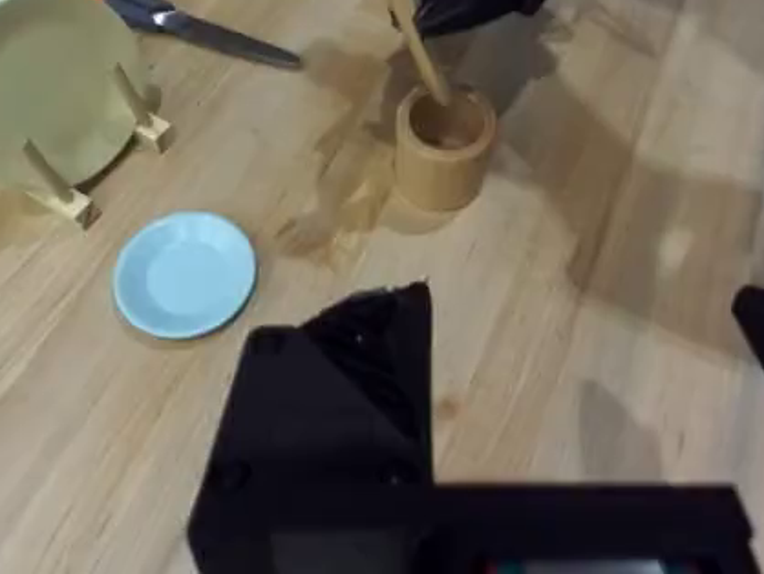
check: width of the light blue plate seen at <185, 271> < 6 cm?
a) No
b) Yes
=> a)
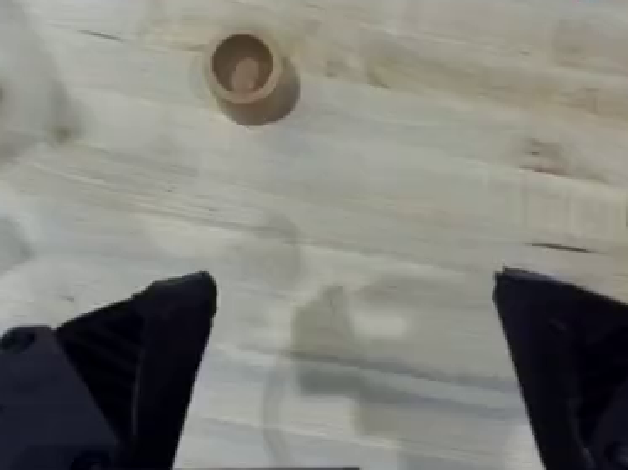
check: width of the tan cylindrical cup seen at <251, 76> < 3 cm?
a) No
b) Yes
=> a)
